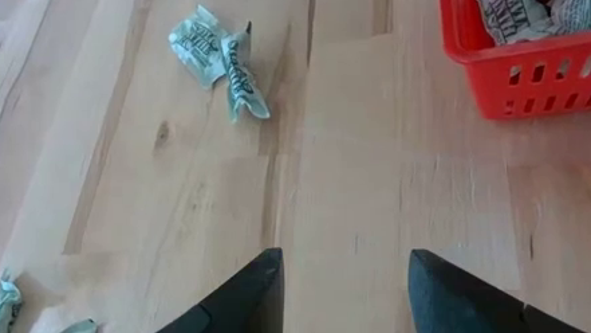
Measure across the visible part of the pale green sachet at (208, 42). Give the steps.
Actual size ≈ 3.1 cm
Edges: (183, 64), (225, 29)
Size in pixels = √((225 − 183)² + (64 − 29)²) = 55 px
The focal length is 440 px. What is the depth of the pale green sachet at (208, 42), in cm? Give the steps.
Depth = focal length × actual size ÷ size in pixels = 440 × 3.1 ÷ 55 = 24.8 cm
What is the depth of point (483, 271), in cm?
15.7
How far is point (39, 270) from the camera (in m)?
0.224
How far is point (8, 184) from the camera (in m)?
0.263
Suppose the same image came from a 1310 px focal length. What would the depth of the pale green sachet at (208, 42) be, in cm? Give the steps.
Depth = focal length × actual size ÷ size in pixels = 1310 × 3.1 ÷ 55 = 73.8 cm
